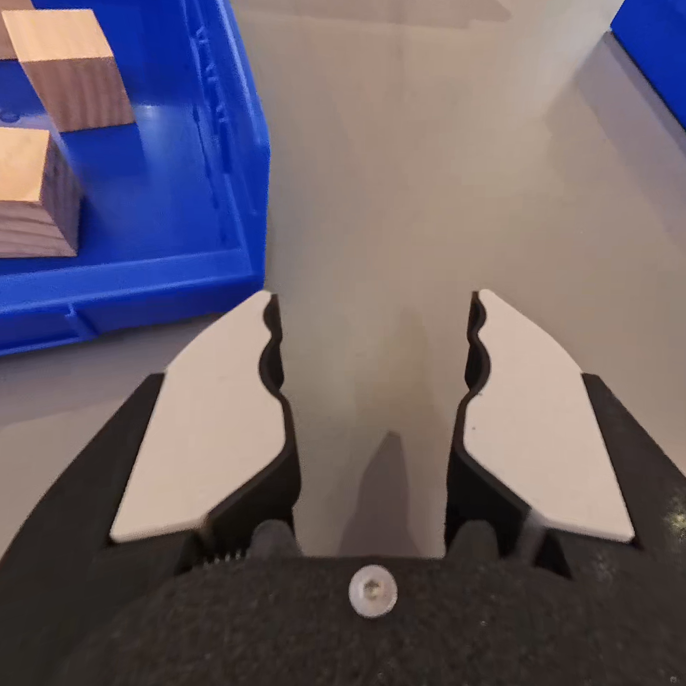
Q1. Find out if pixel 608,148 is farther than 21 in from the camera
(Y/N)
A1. N.

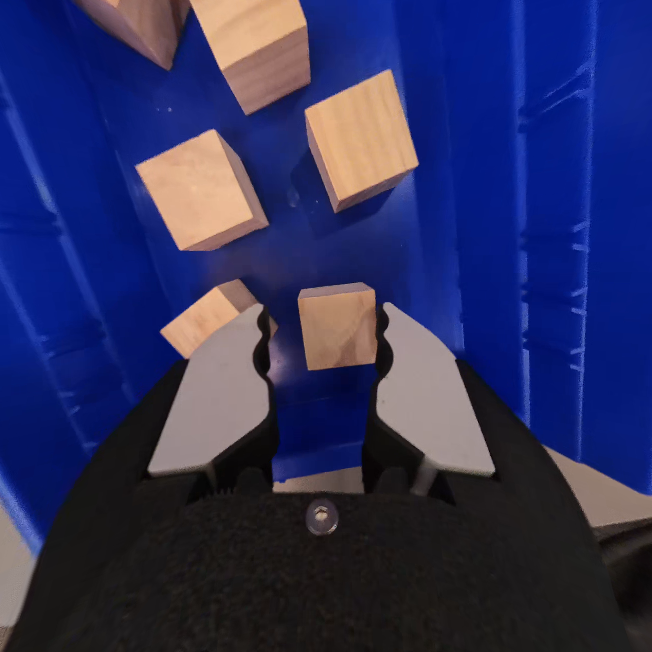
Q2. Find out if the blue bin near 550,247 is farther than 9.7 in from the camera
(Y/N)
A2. N.

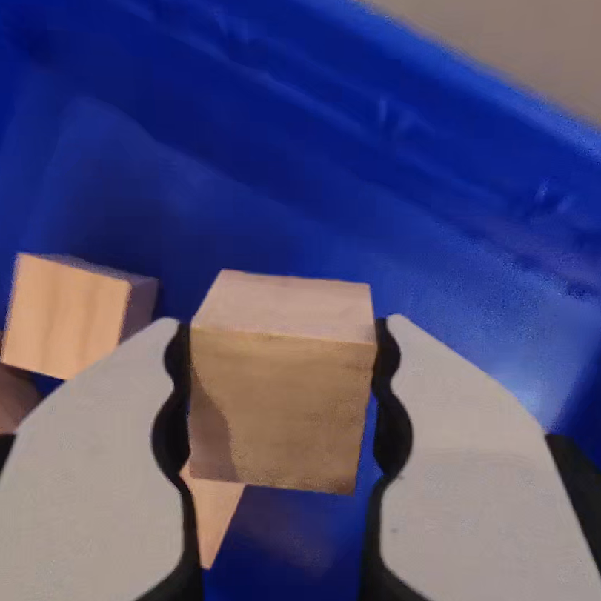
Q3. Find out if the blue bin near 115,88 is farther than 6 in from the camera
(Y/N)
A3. Y.

